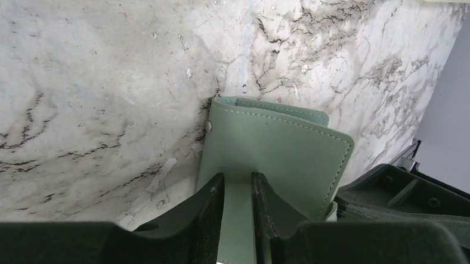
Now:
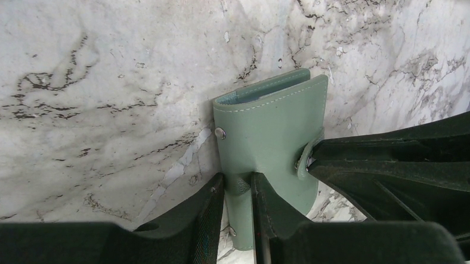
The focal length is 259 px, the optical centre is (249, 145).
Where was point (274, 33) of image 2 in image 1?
[237, 62]
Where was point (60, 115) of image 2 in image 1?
[19, 170]
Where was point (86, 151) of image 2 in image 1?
[49, 197]
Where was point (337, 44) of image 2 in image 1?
[302, 62]
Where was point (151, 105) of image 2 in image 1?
[114, 146]
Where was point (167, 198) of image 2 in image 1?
[135, 224]
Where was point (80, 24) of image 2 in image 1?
[34, 83]
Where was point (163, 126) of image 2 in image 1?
[128, 162]
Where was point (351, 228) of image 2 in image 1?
on the gripper
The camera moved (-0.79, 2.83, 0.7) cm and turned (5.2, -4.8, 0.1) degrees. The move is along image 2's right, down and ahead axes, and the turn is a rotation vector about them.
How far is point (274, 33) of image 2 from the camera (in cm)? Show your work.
In image 1: (237, 62)
Lens distortion: small
Without the rotation = (237, 62) rotated by (-5.2, 4.8, -0.1) degrees = (259, 87)
Disparity in y = 87 − 33 = 54 px
Pixels from centre = 87 − 145 = -58 px
Depth = (focal length × move down − pixels from centre × move ahead) ÷ disparity = (259 × 2.83 − (-58) × 0.7) ÷ 54 = (732.97 − (-40.6)) ÷ 54 = 773.57 ÷ 54 = 14.3 cm
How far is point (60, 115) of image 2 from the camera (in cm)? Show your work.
In image 1: (19, 170)
Lens distortion: small
Without the rotation = (19, 170) rotated by (-5.2, 4.8, -0.1) degrees = (53, 192)
Disparity in y = 192 − 115 = 77 px
Pixels from centre = 192 − 145 = 47 px
Depth = (focal length × move down − pixels from centre × move ahead) ÷ disparity = (259 × 2.83 − 47 × 0.7) ÷ 77 = (732.97 − 32.9) ÷ 77 = 700.07 ÷ 77 = 9.1 cm
